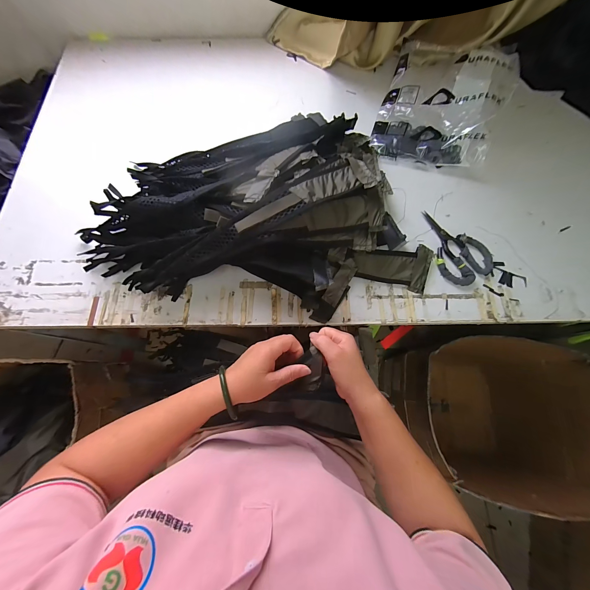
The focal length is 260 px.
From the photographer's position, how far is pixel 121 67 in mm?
741

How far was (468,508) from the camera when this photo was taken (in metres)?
1.005

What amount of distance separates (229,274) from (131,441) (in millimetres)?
331

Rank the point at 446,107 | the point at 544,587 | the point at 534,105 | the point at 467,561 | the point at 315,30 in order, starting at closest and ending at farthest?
the point at 467,561 < the point at 446,107 < the point at 534,105 < the point at 315,30 < the point at 544,587

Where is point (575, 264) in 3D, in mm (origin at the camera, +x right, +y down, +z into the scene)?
(592, -64, 543)

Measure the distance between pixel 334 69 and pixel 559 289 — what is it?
2.563ft

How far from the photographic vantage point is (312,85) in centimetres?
70.3

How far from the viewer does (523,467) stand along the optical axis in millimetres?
818

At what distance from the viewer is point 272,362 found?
1.168 feet

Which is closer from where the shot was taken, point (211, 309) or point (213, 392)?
point (213, 392)

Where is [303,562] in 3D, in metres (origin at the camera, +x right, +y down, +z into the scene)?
(0.007, 0.216, 0.209)

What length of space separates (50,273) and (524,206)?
105.4 cm

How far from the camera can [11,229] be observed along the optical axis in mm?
575

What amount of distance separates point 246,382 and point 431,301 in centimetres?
39.9

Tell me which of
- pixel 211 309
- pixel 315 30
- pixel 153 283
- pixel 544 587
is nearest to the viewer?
pixel 153 283

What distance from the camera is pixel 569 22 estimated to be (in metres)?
0.629

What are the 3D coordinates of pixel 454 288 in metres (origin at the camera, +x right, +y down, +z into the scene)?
(0.329, -0.014, 0.530)

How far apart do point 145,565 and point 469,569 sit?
278 millimetres

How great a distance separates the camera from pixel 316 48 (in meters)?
0.773

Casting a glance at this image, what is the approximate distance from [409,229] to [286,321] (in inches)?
13.45

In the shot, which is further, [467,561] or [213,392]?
[213,392]

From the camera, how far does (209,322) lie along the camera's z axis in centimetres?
51.6

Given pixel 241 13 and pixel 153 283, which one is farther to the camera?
pixel 241 13
